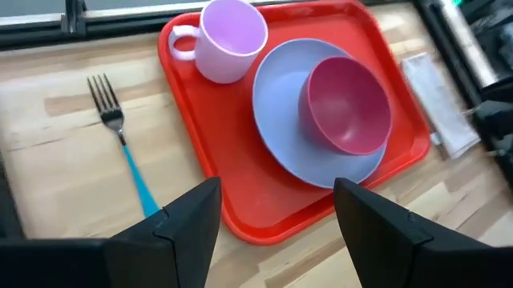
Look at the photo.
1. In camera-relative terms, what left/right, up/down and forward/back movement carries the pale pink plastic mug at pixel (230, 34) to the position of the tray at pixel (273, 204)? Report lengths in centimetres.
right 6.3 centimeters, down 24.5 centimeters, forward 0.8 centimeters
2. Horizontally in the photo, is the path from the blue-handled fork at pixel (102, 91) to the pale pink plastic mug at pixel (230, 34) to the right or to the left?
right
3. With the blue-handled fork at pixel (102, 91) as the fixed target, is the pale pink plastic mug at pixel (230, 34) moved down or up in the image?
down
